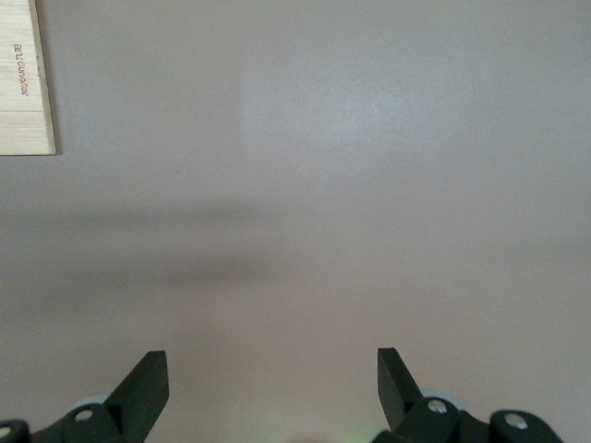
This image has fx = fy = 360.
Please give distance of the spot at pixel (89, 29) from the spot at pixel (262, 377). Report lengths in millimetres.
I'd say 631 millimetres.

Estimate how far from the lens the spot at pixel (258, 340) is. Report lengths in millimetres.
Maybe 633 millimetres.

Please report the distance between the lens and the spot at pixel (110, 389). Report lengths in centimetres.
Maybe 64.3 centimetres.

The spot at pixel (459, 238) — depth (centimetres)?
Looks like 60.5 centimetres.

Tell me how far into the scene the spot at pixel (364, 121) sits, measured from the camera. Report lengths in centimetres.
56.3 centimetres, roughly.

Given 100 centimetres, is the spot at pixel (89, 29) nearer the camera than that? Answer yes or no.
yes

